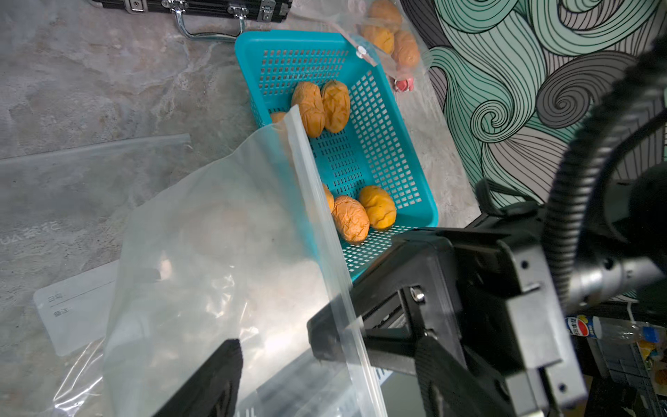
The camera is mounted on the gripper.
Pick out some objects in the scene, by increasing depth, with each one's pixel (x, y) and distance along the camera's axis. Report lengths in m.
white paper label: [74, 311], 0.262 m
teal plastic basket: [375, 147], 0.475 m

